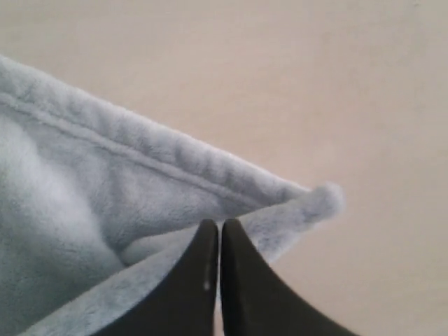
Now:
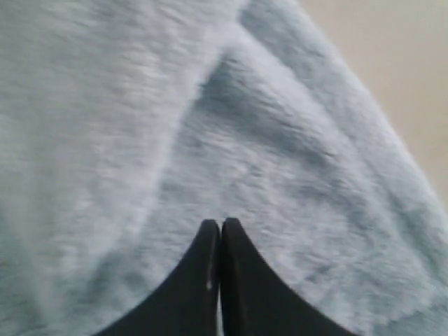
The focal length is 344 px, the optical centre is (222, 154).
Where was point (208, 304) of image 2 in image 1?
on the gripper
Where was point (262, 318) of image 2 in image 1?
on the gripper
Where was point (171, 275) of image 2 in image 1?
on the gripper
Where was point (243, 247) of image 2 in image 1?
on the gripper
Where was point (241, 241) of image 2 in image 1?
on the gripper
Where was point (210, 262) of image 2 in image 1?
on the gripper
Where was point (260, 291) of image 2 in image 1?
on the gripper
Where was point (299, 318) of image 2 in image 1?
on the gripper
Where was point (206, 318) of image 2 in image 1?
on the gripper
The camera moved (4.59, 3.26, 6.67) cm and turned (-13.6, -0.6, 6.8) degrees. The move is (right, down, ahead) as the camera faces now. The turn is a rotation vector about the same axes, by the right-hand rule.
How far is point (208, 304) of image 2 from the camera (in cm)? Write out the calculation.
Same point in image 1: it moves with the camera, so can't triangulate
Estimated depth ≈ 6.9 cm
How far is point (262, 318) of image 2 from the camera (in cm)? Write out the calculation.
Same point in image 1: it moves with the camera, so can't triangulate
Estimated depth ≈ 6.4 cm
